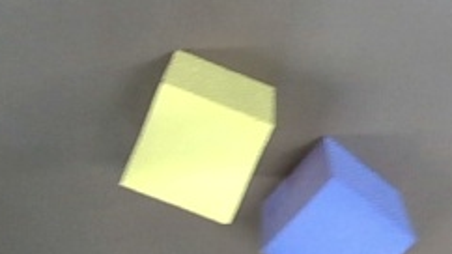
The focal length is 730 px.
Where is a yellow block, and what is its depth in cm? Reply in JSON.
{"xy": [211, 118], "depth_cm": 36.2}
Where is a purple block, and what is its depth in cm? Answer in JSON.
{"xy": [335, 221], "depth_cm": 38.6}
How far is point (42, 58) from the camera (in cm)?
41.0
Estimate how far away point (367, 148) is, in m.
0.436
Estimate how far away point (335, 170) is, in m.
0.386
